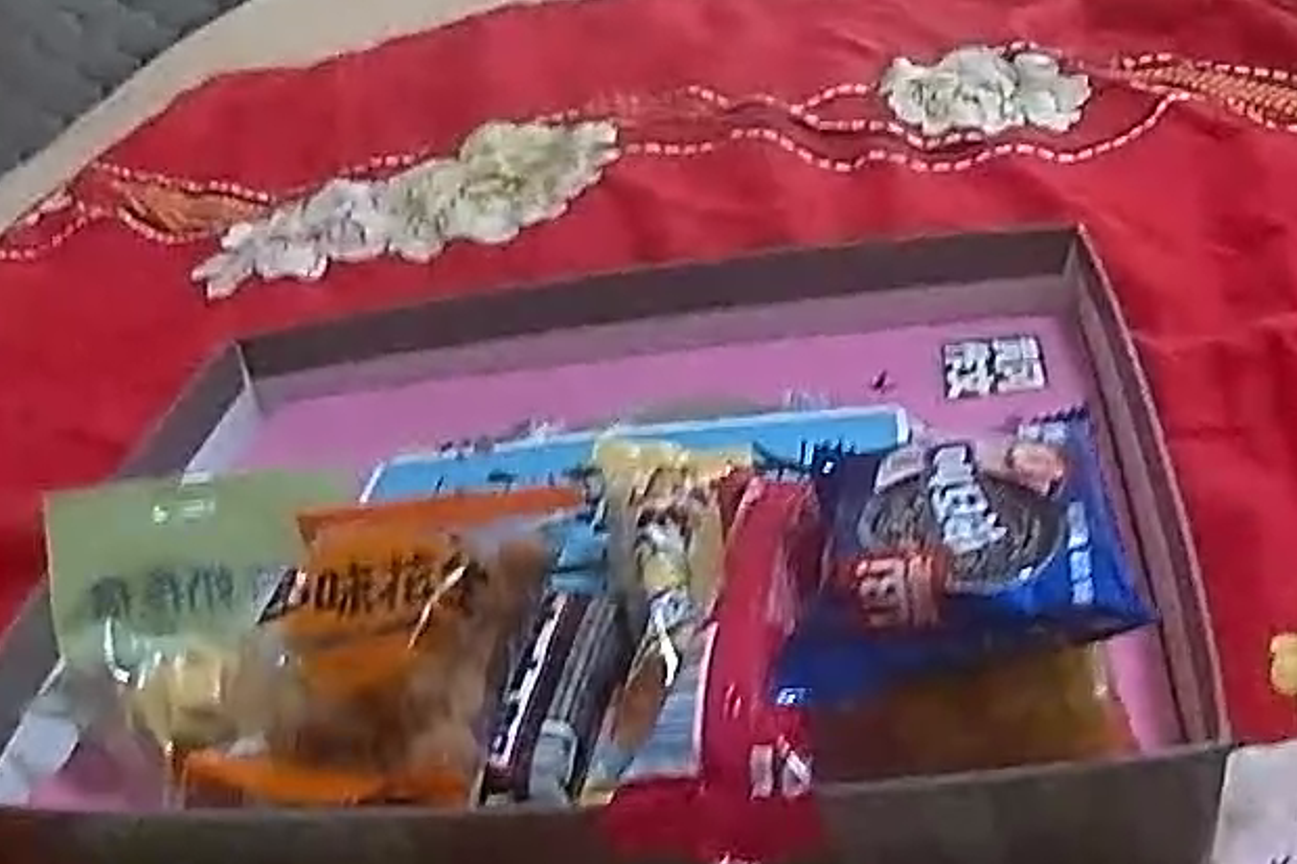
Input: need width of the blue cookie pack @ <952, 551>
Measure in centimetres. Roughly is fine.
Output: About 6 centimetres.
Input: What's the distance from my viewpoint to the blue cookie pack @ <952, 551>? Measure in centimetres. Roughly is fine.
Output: Roughly 23 centimetres from the viewpoint.
